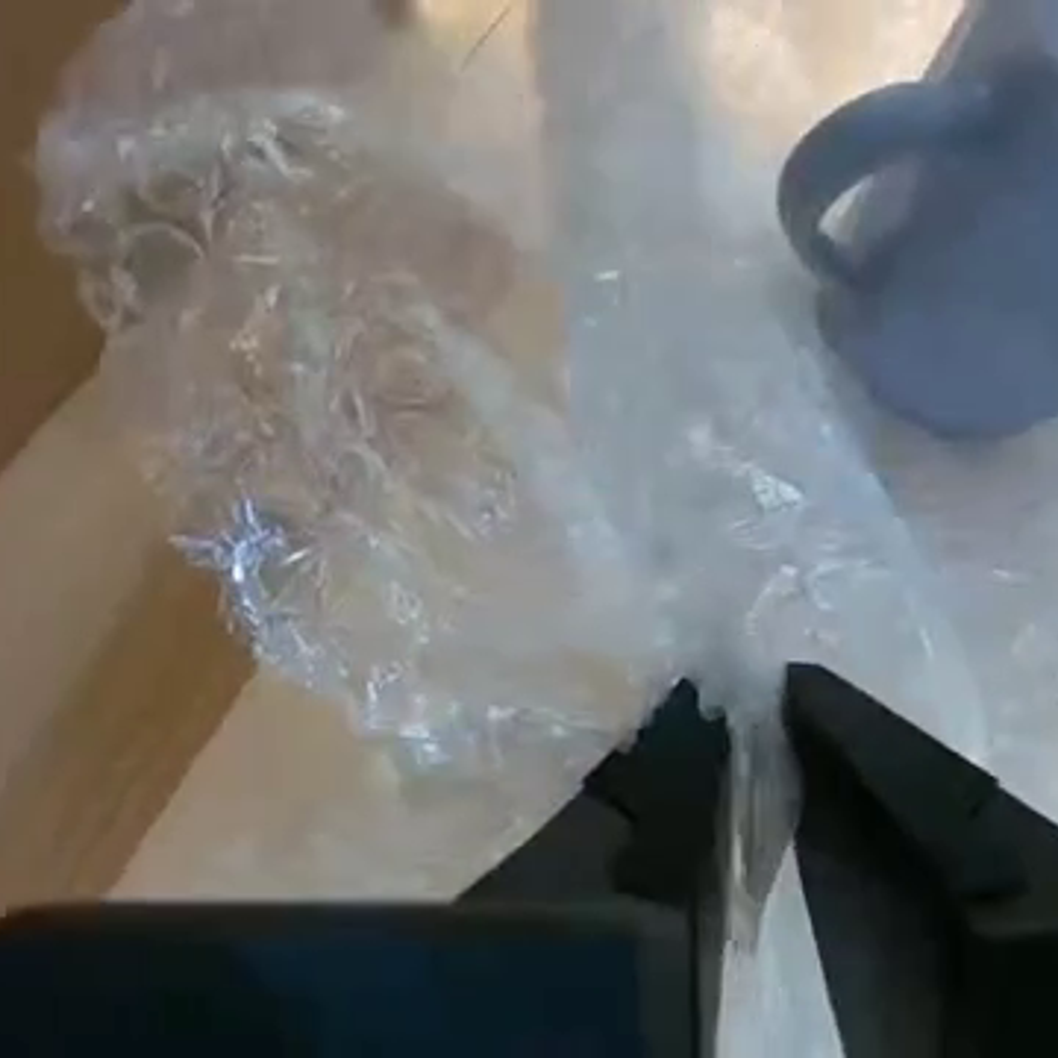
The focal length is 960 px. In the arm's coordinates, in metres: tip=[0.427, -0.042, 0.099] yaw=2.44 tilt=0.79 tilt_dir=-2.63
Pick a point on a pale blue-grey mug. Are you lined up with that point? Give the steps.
Pale blue-grey mug: at (974, 265)
Spot straight below the gripper: (572, 795)
Error right in the picture ≈ 0.063 m
Error up in the picture ≈ 0.098 m
Picture right, in the arm's axes = (cos(yaw), sin(yaw)) = (cos(2.44), sin(2.44)) = (-0.764, 0.645)
Picture up, in the arm's axes = (-sin(yaw), cos(yaw)) = (-0.645, -0.764)
Move = error right × picture right + error up × picture up = 0.063 × (-0.764, 0.645) + 0.098 × (-0.645, -0.764) = (-0.111, -0.034) m
Target = tip + move = (0.427, -0.042) + (-0.111, -0.034) = (0.316, -0.076) m
Distance to move = √((-0.111)² + (-0.034)²) = 0.116 m
Lined up (within 0.02 m)? 0.116 ≥ 0.02, so no
